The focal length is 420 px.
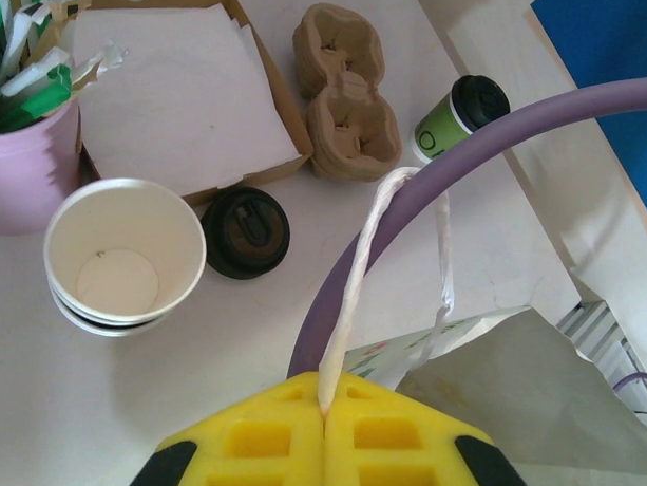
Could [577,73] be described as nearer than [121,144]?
No

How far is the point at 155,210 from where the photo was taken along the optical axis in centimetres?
28.0

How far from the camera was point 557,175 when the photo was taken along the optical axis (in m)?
0.715

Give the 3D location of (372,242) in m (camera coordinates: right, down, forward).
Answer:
(0.011, 0.000, 0.094)

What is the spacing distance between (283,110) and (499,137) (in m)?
0.405

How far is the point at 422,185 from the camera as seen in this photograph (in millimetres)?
93

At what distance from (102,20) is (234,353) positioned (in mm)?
352

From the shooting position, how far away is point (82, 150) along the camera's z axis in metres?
0.345

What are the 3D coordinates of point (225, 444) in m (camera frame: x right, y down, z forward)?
(-0.015, 0.031, 0.064)

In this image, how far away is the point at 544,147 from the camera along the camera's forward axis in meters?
0.715

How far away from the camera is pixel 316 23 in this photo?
48.7 cm

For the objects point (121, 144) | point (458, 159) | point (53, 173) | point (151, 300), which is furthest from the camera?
point (121, 144)

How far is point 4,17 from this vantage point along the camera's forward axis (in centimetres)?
21.3

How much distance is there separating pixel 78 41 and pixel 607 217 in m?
0.770

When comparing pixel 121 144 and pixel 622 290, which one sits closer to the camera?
pixel 121 144

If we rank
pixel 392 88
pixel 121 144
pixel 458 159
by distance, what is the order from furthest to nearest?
pixel 392 88 → pixel 121 144 → pixel 458 159

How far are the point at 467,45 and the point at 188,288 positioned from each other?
72.3cm

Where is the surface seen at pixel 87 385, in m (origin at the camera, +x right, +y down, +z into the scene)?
(-0.195, 0.117, 0.338)

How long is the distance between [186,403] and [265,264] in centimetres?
14.4

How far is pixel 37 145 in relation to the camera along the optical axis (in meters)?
0.249

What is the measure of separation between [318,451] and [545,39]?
0.775 meters

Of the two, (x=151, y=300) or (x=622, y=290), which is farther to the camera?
(x=622, y=290)

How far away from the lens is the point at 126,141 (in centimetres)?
38.4
